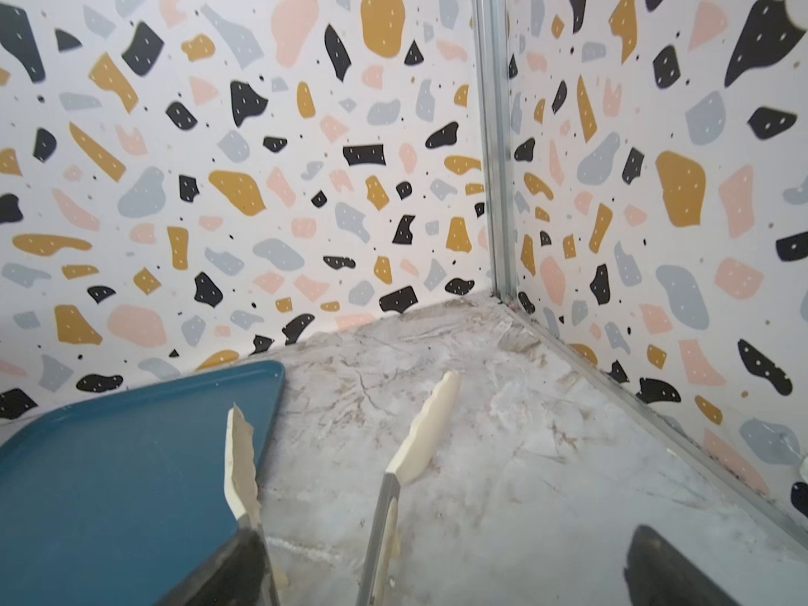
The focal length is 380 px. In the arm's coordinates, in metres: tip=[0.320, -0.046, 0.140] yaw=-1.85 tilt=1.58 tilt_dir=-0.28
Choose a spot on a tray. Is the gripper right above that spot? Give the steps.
Tray: at (90, 510)
Spot straight below the gripper: below the image
Offset right in the image ~ -0.288 m
Offset up in the image ~ 0.144 m
Image right, in the arm's axes = (cos(yaw), sin(yaw)) = (cos(-1.85), sin(-1.85)) = (-0.276, -0.961)
Image up, in the arm's axes = (-sin(yaw), cos(yaw)) = (0.961, -0.276)
Move = offset right * image right + offset up * image up = -0.288 * (-0.276, -0.961) + 0.144 * (0.961, -0.276) = (0.218, 0.237) m
Goal = tip + move = (0.320, -0.046) + (0.218, 0.237) = (0.538, 0.191) m
Distance to move = sqrt(0.218**2 + 0.237**2) = 0.322 m
Lined up (within 0.02 m)? 0.322 >= 0.02, so no
